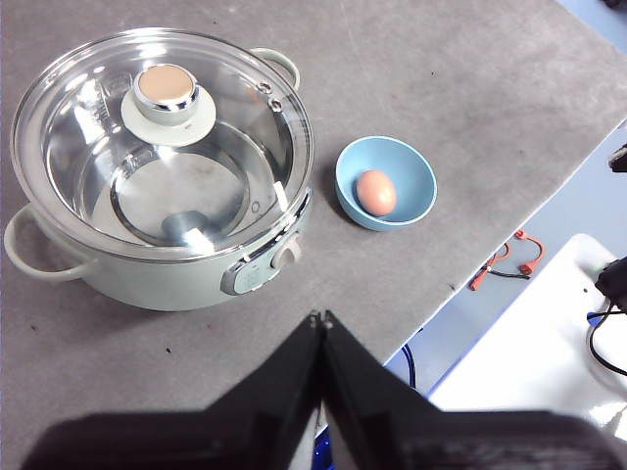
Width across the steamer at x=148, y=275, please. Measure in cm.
23.0 cm
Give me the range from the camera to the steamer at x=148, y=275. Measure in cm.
34.2 cm
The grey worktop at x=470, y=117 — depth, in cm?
64.1 cm
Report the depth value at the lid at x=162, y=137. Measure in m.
0.335 m
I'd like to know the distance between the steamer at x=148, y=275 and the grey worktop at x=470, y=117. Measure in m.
0.501 m
